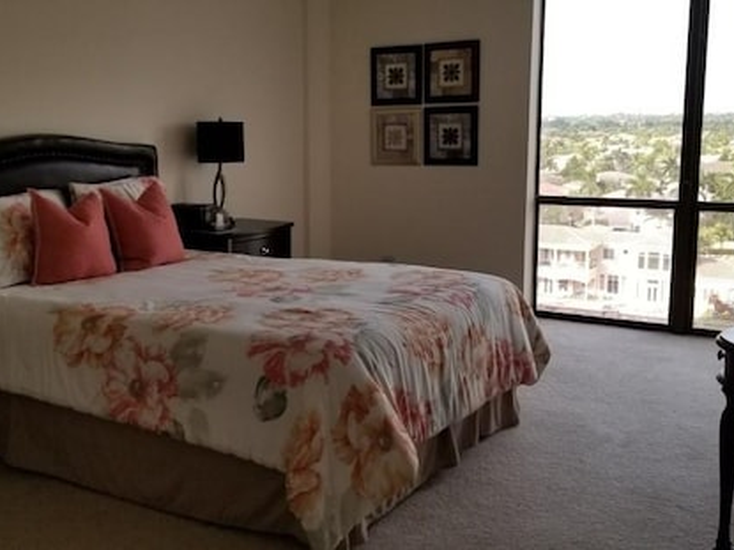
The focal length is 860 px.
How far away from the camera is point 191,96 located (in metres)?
5.20

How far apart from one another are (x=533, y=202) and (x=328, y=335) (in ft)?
11.8

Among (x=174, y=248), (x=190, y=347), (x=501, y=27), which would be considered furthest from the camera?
(x=501, y=27)

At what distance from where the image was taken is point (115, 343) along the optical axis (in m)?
2.94

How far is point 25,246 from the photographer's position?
11.9 ft

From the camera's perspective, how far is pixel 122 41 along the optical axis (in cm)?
468

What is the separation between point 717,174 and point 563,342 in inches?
55.3

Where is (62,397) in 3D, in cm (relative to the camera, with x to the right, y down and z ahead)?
(-110, 44, 306)

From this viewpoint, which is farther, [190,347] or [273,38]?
[273,38]

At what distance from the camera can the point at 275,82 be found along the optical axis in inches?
234

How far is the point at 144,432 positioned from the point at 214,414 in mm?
393

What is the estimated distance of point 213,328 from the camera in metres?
2.84

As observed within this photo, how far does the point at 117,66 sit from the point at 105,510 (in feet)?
8.61

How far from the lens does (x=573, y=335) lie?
18.5ft

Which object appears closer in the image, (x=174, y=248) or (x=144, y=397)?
(x=144, y=397)

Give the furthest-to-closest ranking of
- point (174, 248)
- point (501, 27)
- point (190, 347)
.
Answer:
point (501, 27) > point (174, 248) > point (190, 347)

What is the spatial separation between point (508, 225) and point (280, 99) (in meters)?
1.80

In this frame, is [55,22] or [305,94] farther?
[305,94]

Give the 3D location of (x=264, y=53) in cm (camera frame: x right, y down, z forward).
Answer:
(-69, -150, 581)

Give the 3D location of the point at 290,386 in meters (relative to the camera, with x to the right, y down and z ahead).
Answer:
(-0.23, 0.34, 2.62)

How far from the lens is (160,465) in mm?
2973

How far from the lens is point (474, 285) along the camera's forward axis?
3.64 m

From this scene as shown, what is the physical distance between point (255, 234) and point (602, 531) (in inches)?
104
